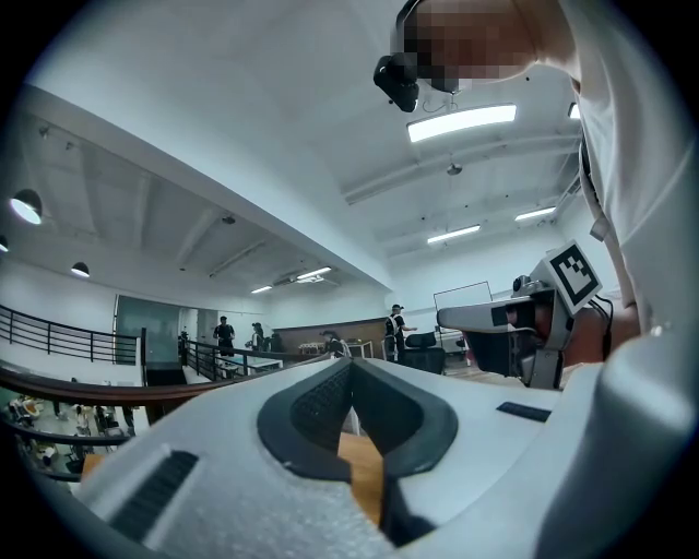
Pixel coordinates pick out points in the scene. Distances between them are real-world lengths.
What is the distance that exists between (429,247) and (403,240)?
1053 mm

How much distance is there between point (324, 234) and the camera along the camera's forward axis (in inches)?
77.87

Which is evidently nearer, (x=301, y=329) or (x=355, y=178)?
(x=355, y=178)

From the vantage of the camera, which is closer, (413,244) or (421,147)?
(421,147)

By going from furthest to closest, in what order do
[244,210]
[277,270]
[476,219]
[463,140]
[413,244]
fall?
[277,270] → [413,244] → [476,219] → [463,140] → [244,210]

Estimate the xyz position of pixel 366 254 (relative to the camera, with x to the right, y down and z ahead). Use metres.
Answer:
(0.347, -0.446, 3.306)

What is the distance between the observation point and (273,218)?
1.29 meters

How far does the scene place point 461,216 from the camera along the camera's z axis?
12.016 ft

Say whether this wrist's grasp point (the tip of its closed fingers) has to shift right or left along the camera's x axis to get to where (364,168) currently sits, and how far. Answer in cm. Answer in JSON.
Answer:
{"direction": "right", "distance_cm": 24.4}

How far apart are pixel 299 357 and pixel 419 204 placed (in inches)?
143.07

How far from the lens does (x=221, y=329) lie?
4.14 metres

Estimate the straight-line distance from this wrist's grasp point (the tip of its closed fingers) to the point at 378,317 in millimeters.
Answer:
5316

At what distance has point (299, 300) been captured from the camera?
6530mm

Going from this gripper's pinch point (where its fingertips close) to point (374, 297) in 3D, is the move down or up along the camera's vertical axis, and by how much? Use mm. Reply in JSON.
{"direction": "down", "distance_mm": 626}

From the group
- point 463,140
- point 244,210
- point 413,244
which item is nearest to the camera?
point 244,210

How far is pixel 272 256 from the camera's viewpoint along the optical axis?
15.298 feet

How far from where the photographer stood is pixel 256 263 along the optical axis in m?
5.00

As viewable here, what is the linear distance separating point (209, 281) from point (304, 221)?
5949 millimetres

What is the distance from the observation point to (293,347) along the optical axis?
6033 millimetres

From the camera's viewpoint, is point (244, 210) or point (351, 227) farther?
point (351, 227)

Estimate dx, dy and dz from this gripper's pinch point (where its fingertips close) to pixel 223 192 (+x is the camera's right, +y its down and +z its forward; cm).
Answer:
(-87.6, -63.7, 79.6)

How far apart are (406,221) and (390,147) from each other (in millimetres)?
1973

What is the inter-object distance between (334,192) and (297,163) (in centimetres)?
92.6

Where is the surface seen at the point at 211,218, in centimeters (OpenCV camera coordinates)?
(-297.6, -125.7, 285.3)

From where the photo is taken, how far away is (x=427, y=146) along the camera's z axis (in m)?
2.05

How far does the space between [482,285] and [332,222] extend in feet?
11.08

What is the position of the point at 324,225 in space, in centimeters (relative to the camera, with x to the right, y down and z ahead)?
(-30.9, -65.6, 203.6)
